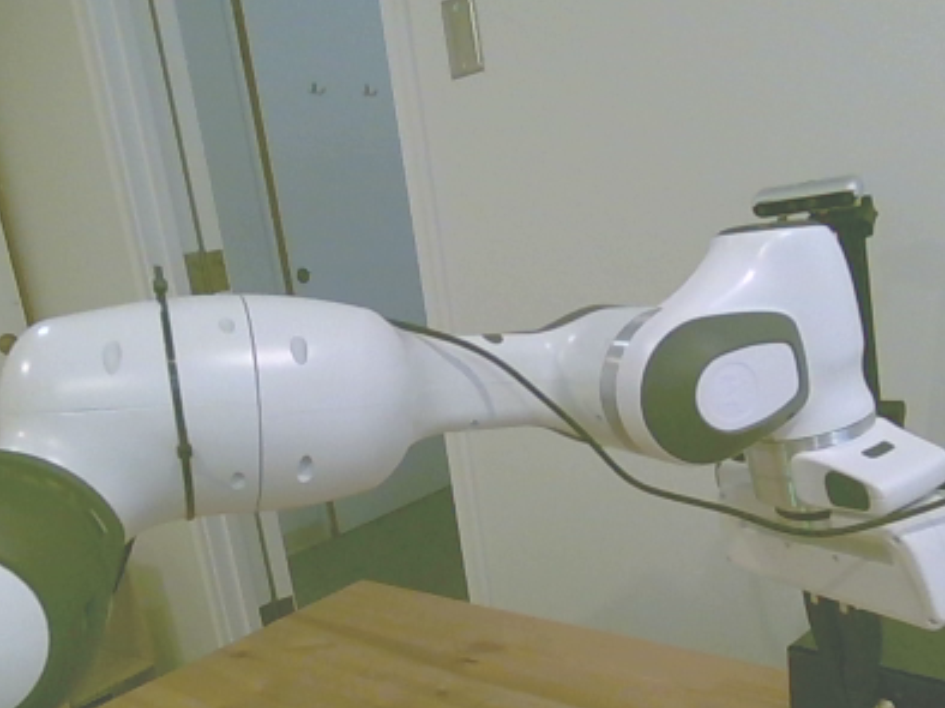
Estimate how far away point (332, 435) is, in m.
0.44
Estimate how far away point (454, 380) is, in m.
0.59
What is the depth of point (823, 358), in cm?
56.7
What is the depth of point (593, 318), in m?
0.62
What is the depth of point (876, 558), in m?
0.59
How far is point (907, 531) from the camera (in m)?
0.55
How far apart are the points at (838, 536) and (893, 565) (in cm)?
4.6
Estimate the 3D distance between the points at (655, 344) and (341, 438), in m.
0.19
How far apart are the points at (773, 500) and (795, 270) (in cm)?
14.9
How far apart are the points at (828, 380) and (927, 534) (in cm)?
10.6
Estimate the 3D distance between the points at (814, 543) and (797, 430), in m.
0.09
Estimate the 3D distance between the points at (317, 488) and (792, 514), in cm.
32.5
